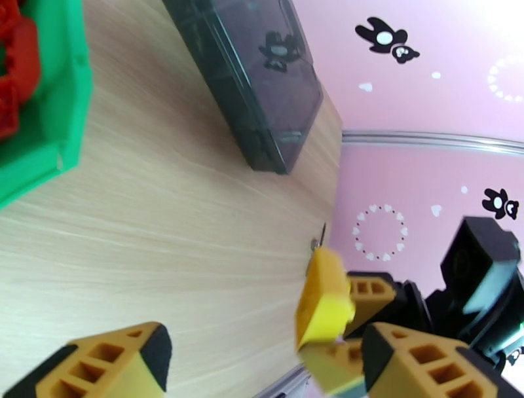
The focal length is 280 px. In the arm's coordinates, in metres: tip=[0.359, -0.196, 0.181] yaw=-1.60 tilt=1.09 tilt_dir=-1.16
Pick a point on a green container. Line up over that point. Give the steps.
Green container: pixel (61, 98)
Spot straight below the gripper: (77, 255)
Gap right in the image ≈ -0.030 m
Gap up in the image ≈ 0.104 m
Image right, in the arm's axes = (cos(yaw), sin(yaw)) = (cos(-1.60), sin(-1.60)) = (-0.029, -1.000)
Image up, in the arm's axes = (-sin(yaw), cos(yaw)) = (1.000, -0.029)
Move = gap right × image right + gap up × image up = -0.030 × (-0.029, -1.000) + 0.104 × (1.000, -0.029) = (0.105, 0.027) m
New position = tip + move = (0.359, -0.196) + (0.105, 0.027) = (0.464, -0.169) m
Distance to move = √(0.105² + 0.027²) = 0.108 m
Lined up before moving (within 0.02 m)? 0.108 ≥ 0.02, so no
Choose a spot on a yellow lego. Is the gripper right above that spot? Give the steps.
Yellow lego: pixel (323, 297)
Spot straight below the gripper: (77, 255)
Gap right in the image ≈ 0.032 m
Gap up in the image ≈ 0.005 m (measured parallel to the ground, though from here the point appears below the landing spot)
Image right, in the arm's axes = (cos(yaw), sin(yaw)) = (cos(-1.60), sin(-1.60)) = (-0.029, -1.000)
Image up, in the arm's axes = (-sin(yaw), cos(yaw)) = (1.000, -0.029)
Move = gap right × image right + gap up × image up = 0.032 × (-0.029, -1.000) + 0.005 × (1.000, -0.029) = (0.004, -0.032) m
New position = tip + move = (0.359, -0.196) + (0.004, -0.032) = (0.363, -0.228) m
Distance to move = √(0.004² + (-0.032)²) = 0.032 m
Lined up (within 0.02 m)? 0.032 ≥ 0.02, so no
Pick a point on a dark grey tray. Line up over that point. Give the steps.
Dark grey tray: pixel (262, 72)
Spot straight below the gripper: (77, 255)
Gap right in the image ≈ 0.174 m
Gap up in the image ≈ 0.173 m
Image right, in the arm's axes = (cos(yaw), sin(yaw)) = (cos(-1.60), sin(-1.60)) = (-0.029, -1.000)
Image up, in the arm's axes = (-sin(yaw), cos(yaw)) = (1.000, -0.029)
Move = gap right × image right + gap up × image up = 0.174 × (-0.029, -1.000) + 0.173 × (1.000, -0.029) = (0.168, -0.179) m
New position = tip + move = (0.359, -0.196) + (0.168, -0.179) = (0.527, -0.375) m
Distance to move = √(0.168² + (-0.179)²) = 0.245 m
Lined up before moving (within 0.02 m)? 0.245 ≥ 0.02, so no
